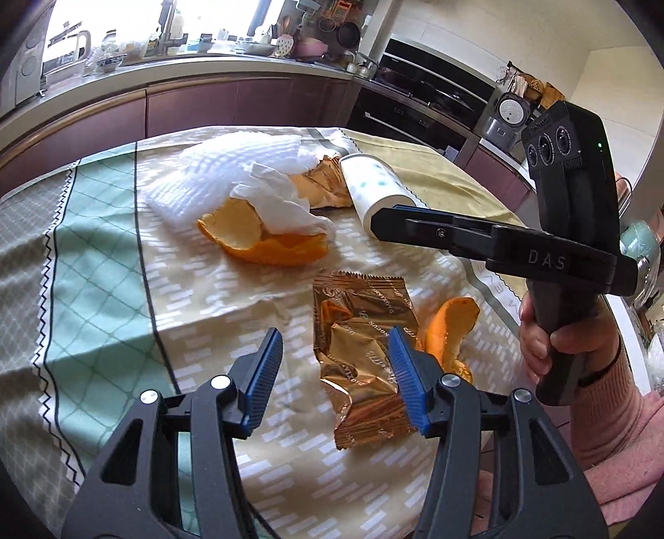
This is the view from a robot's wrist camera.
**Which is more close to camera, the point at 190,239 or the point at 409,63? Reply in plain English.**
The point at 190,239.

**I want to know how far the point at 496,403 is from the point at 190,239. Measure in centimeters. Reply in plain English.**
Just about 20.6 cm.

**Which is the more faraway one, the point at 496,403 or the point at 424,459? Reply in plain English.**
My answer is the point at 424,459.

